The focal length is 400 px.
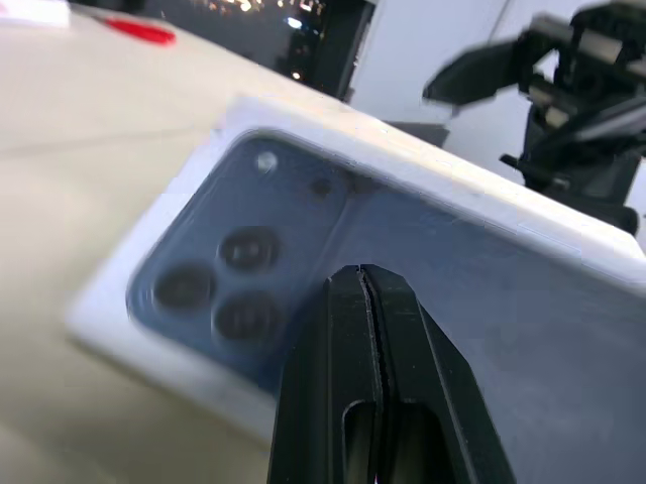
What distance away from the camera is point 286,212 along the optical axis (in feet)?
0.377

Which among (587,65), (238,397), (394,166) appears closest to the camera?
(238,397)

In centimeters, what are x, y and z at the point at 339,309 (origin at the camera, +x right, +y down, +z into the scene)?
(0.3, 1.2, 7.1)

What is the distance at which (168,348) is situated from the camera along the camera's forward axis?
10.0 cm

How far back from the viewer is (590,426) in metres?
0.099

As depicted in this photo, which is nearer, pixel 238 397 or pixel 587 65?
pixel 238 397

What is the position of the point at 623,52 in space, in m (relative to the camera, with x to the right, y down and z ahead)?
(0.132, -0.085, 0.173)

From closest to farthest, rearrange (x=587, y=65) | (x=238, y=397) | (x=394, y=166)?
(x=238, y=397)
(x=394, y=166)
(x=587, y=65)

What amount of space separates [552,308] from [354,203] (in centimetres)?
6.1

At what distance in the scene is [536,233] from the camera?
113 mm

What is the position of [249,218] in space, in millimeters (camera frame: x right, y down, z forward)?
(-21, -7, 114)

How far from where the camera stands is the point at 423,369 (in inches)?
2.43

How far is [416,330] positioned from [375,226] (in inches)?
1.96

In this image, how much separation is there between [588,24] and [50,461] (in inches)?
10.00

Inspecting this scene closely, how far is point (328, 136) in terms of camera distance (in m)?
0.124

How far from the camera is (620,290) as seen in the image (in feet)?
0.352

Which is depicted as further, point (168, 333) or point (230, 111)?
point (230, 111)

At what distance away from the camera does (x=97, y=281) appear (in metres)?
0.109

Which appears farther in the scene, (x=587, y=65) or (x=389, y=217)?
(x=587, y=65)

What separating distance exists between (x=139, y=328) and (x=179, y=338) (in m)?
0.011

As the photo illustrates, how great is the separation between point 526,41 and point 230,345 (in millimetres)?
205

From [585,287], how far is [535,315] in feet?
0.056

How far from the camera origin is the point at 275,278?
108 millimetres
